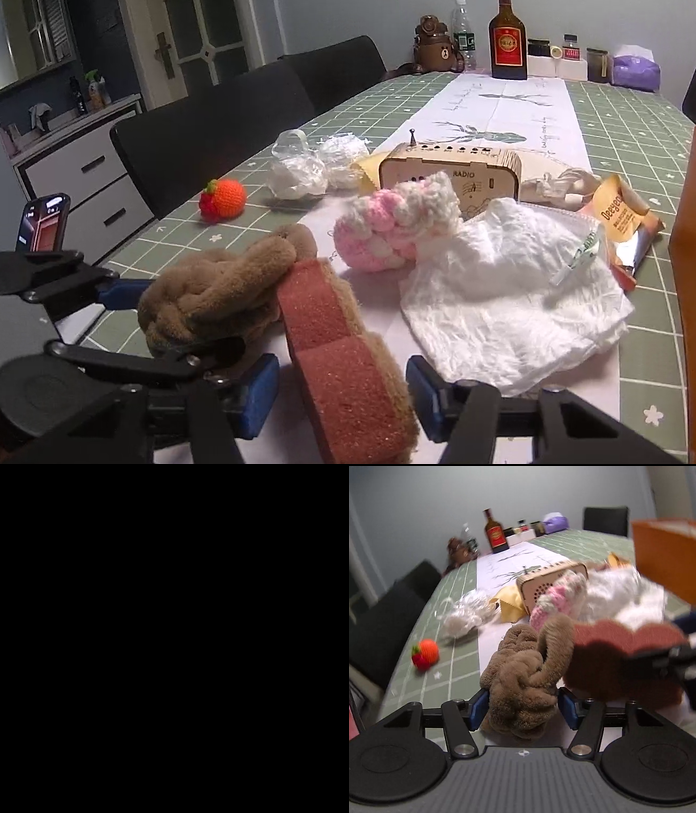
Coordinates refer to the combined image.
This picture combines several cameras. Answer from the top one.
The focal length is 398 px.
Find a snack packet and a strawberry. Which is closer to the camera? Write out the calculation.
Snack packet: pixel (624, 225), depth ≈ 24.7 cm
Strawberry: pixel (224, 199), depth ≈ 40.1 cm
Compare the depths: 24.7 < 40.1
Answer: snack packet
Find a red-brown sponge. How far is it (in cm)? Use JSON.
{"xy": [344, 362], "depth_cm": 14.3}
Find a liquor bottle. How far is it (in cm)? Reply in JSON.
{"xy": [508, 38], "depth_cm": 80.2}
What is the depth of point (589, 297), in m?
0.20
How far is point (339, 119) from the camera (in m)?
0.68
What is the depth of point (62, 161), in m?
1.39
